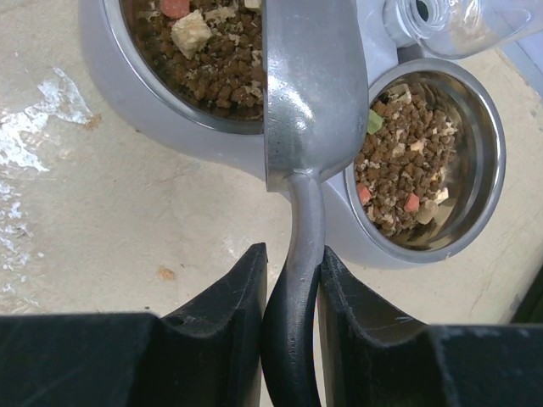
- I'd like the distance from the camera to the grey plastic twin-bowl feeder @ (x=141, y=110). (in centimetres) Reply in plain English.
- The camera is 21.2 centimeters from the grey plastic twin-bowl feeder @ (x=141, y=110).
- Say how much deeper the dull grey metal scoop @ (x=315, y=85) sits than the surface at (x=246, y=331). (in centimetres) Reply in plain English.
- Approximately 3.6 centimeters.
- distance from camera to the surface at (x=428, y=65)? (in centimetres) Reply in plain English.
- Approximately 23.0 centimeters.
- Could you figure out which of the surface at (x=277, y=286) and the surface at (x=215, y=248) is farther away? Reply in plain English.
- That would be the surface at (x=215, y=248).
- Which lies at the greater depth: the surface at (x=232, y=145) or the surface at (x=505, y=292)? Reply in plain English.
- I think the surface at (x=505, y=292).
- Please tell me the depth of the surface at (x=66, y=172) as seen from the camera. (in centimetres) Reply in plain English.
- Roughly 21.9 centimeters from the viewpoint.
